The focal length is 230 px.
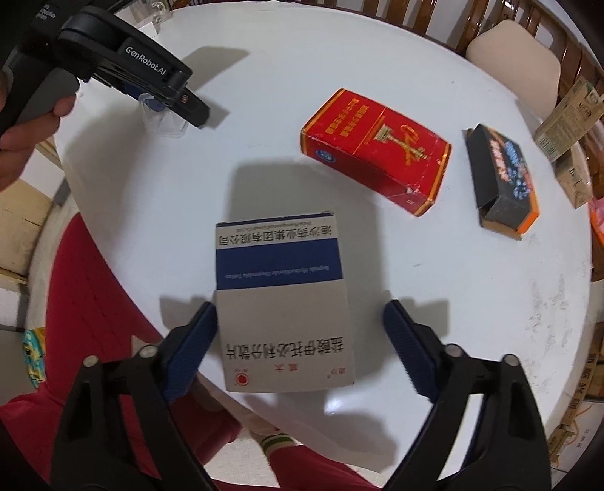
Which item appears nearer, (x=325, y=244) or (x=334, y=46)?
(x=325, y=244)

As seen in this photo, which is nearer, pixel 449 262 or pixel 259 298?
pixel 259 298

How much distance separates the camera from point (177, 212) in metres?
0.14

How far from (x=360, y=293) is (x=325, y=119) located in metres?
0.11

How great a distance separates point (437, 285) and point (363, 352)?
0.197 feet

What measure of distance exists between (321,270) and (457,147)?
15.9cm

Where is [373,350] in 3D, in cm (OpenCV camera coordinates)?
(3.9, 6.0, 11.5)

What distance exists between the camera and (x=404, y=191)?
0.12m

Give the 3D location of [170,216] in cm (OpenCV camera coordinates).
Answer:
(-9.1, -1.8, 14.2)

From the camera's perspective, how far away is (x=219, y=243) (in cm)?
11.0

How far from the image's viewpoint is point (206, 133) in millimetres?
160

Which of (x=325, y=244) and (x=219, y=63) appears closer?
(x=325, y=244)

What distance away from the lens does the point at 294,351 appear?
96 mm

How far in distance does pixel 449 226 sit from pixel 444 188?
29 mm

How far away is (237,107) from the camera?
0.17 metres

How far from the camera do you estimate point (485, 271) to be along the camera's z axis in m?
0.12

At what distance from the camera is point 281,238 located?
111mm
